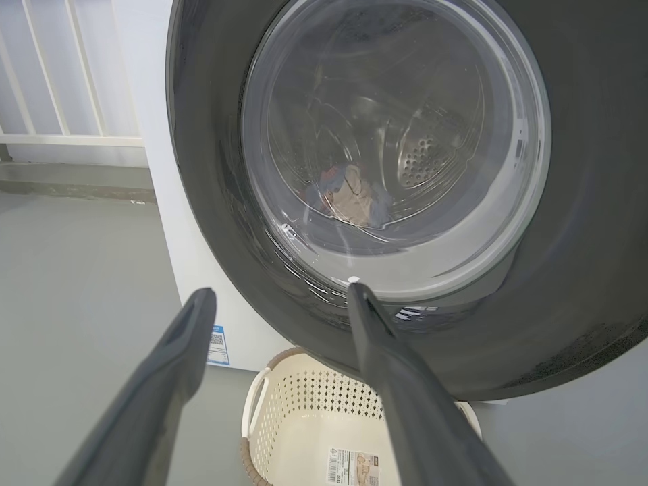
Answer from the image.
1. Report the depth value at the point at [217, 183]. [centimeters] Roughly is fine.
About 39 cm
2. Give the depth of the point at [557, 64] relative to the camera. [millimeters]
About 304 mm
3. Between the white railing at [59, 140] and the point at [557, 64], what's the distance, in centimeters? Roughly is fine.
About 161 cm
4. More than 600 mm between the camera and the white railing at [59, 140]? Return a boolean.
True
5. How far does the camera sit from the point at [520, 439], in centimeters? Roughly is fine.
About 56 cm
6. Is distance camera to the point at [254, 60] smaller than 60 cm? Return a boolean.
True
